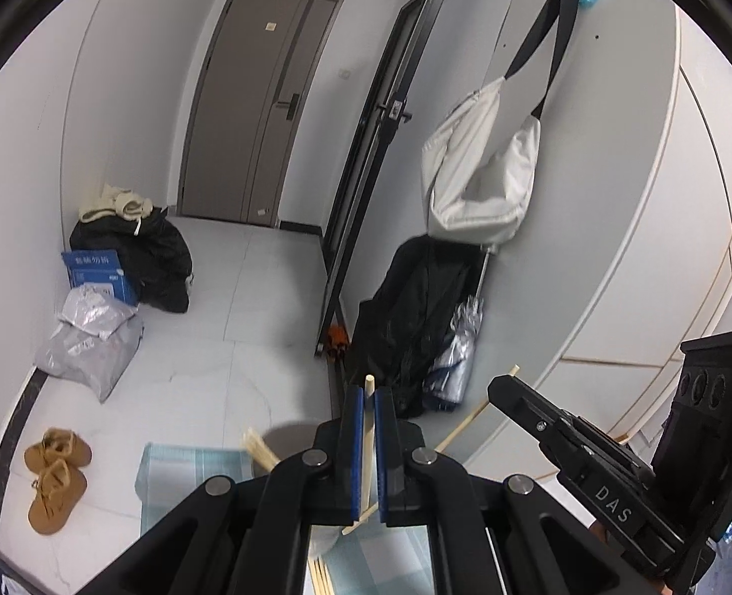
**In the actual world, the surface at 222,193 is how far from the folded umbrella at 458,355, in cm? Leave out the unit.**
231.1

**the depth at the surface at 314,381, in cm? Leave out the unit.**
115.7

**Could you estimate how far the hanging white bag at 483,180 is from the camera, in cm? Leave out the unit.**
49.6

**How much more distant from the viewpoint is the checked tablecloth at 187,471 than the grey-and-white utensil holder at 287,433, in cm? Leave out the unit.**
5.1

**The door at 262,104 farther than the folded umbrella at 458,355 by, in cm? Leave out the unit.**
135.6

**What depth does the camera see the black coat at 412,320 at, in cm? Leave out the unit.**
53.9

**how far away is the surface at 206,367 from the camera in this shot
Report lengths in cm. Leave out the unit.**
103.7

